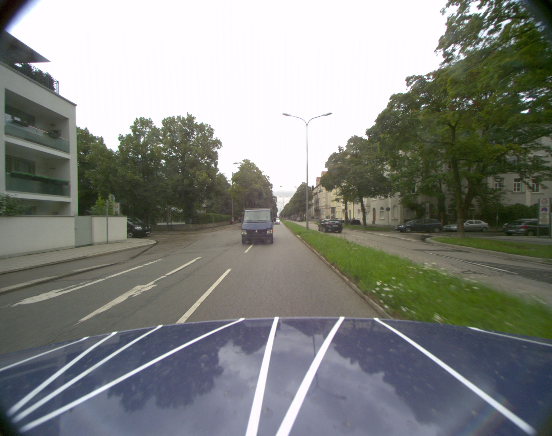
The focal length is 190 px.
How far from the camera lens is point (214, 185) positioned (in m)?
22.9

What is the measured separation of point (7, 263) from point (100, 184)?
53.1 ft

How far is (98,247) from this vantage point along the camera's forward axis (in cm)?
1130

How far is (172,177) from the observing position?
21435 mm

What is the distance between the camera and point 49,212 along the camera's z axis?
514 inches

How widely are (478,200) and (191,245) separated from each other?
117 feet

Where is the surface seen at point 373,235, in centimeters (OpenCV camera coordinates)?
(936, 144, 1875)

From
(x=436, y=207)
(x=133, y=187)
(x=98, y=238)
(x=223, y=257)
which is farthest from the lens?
(x=436, y=207)

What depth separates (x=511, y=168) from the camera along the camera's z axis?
22.2 m

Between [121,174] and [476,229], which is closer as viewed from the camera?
[121,174]

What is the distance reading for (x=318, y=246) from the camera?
28.1 feet

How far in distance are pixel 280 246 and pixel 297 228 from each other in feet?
38.6

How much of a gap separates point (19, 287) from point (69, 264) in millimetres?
2596

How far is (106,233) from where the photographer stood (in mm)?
11684

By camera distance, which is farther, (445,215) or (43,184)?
(445,215)

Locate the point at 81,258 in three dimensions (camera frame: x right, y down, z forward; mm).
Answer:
(-8582, 1670, 8523)

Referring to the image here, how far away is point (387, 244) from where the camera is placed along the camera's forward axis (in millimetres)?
12388

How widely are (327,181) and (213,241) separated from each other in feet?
78.4

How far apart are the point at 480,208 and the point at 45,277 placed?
3965 centimetres

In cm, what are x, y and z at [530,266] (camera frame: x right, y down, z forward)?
(952, 173, 728)

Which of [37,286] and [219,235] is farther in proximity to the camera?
[219,235]

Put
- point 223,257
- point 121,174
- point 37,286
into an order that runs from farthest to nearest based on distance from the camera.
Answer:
point 121,174 → point 223,257 → point 37,286

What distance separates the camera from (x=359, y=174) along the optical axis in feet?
77.0
